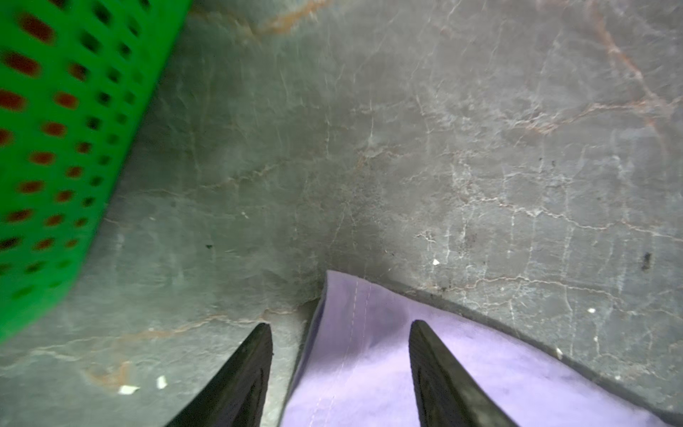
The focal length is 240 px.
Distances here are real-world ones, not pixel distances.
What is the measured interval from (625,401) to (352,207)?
170mm

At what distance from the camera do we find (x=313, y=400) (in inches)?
4.33

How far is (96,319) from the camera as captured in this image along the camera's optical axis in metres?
0.103

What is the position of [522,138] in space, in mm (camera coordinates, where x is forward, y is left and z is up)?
(118, -89, 31)

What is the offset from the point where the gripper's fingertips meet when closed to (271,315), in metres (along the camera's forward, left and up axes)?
(0.015, 0.031, 0.004)

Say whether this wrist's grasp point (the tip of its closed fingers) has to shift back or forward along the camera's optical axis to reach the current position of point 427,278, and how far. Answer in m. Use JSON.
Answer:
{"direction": "forward", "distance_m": 0.021}

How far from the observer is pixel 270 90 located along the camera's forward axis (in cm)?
10.8

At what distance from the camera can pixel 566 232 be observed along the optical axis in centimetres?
12.0

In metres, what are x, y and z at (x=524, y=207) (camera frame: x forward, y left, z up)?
(0.118, -0.090, -0.002)

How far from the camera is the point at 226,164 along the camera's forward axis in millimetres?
107

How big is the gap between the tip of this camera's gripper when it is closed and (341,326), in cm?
1.5

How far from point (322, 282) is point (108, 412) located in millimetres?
106

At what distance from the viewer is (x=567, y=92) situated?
119mm

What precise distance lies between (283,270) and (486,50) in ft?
0.454

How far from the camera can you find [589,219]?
0.121 m

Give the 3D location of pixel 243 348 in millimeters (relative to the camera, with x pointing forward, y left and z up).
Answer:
(80, 33, -45)

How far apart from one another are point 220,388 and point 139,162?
93mm

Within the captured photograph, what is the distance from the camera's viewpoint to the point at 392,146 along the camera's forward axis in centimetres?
11.3

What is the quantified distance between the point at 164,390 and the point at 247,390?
0.059m

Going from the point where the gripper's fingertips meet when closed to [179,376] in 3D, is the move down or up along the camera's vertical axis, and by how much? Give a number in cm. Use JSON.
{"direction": "down", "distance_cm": 2.1}

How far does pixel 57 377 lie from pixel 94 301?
0.111 ft

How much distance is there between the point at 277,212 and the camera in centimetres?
10.9
